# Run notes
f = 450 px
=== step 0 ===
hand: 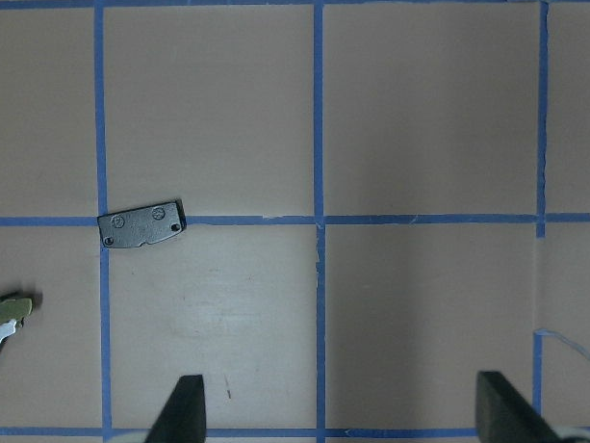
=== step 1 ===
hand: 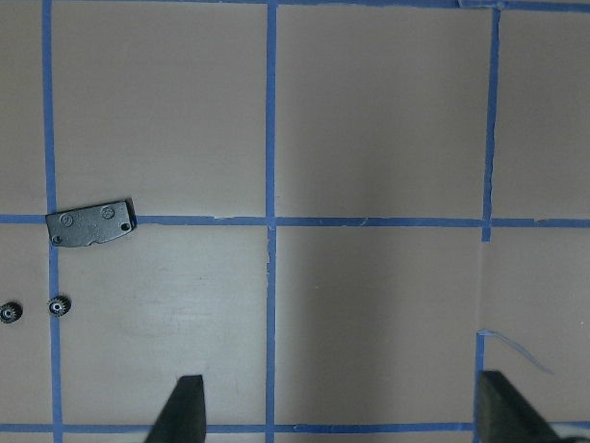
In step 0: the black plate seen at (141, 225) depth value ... 0.488 meters
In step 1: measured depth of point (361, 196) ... 0.496 meters
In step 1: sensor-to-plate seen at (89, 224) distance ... 0.485 meters
